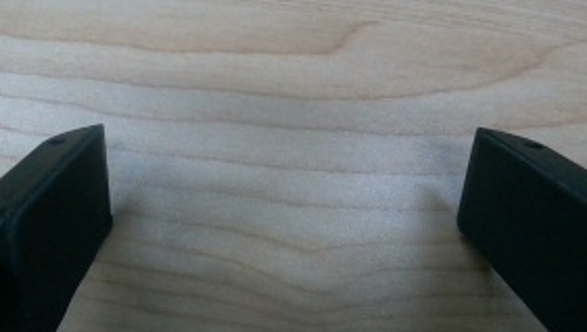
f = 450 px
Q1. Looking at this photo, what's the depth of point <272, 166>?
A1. Around 12.2 cm.

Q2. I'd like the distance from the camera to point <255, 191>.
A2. Around 11.9 cm.

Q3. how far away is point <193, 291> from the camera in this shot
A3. Around 10.8 cm.

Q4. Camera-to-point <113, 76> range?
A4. Around 12.7 cm.

